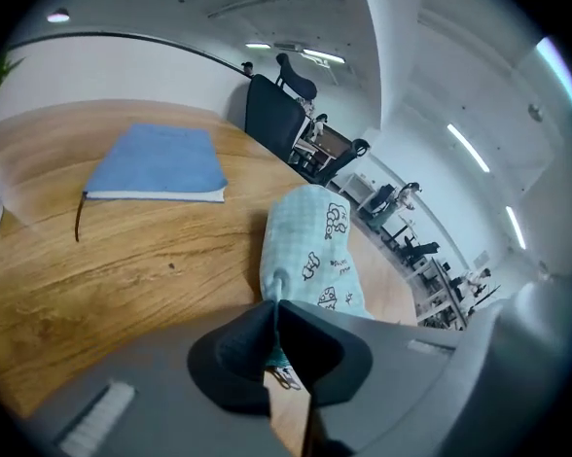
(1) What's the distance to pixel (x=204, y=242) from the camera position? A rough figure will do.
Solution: Approximately 118 mm.
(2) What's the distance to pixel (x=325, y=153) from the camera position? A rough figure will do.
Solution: Approximately 3548 mm.
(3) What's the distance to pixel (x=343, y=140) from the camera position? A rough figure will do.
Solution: Approximately 3383 mm.
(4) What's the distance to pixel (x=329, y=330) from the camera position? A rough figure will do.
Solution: Approximately 65 mm.
